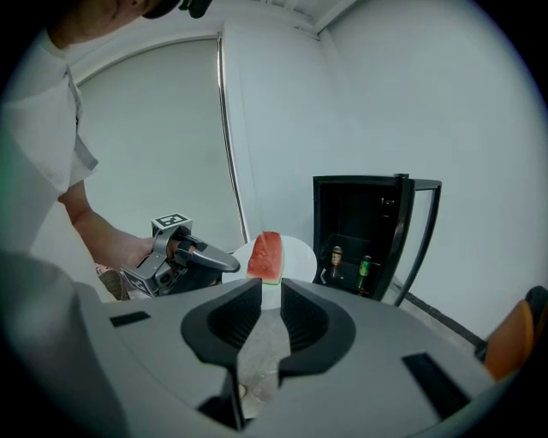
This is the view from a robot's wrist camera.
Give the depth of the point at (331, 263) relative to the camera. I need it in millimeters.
Around 857 millimeters
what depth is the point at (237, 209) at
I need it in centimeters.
Around 105.1 centimeters
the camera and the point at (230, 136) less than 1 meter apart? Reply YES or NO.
YES
